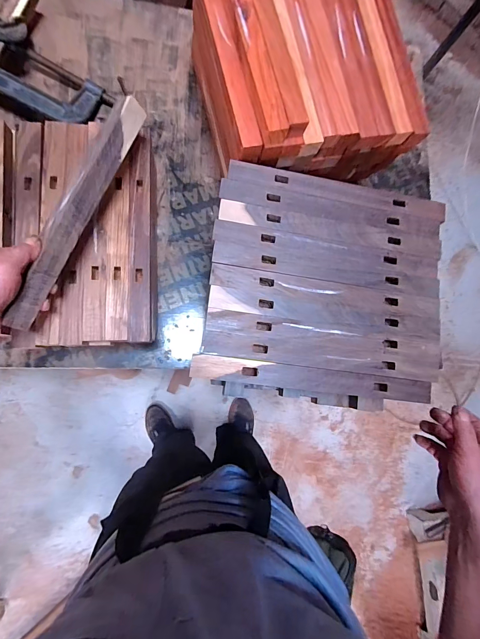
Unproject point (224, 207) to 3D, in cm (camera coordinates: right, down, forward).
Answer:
(-2.0, -15.1, 43.0)

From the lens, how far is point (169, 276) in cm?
61.7

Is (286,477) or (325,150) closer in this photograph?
(325,150)

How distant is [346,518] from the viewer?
128.7cm

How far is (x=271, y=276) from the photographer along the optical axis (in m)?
0.430

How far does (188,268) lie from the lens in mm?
623

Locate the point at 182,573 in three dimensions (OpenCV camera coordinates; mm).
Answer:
(-47, 208, 262)

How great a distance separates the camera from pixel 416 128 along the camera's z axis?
0.489 m

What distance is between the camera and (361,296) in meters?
0.441

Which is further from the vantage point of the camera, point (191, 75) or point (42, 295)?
point (191, 75)

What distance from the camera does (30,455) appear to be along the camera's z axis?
119.6 cm

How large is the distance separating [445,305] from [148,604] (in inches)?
64.60

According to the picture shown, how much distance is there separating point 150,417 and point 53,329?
0.876 m

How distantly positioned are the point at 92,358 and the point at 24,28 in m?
0.603

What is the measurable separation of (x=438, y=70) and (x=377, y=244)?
1.761 m

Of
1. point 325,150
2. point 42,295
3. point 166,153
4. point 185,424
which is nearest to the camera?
point 42,295

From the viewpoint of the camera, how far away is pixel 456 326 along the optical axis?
1.481 meters

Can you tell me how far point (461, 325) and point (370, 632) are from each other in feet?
4.263

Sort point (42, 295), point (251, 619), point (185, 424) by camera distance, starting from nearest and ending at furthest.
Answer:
point (251, 619), point (42, 295), point (185, 424)

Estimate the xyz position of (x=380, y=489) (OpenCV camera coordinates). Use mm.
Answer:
(593, 718, 1353)

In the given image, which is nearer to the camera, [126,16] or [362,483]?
[126,16]

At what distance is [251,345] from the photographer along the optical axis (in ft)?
1.355

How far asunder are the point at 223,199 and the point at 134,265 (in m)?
0.157
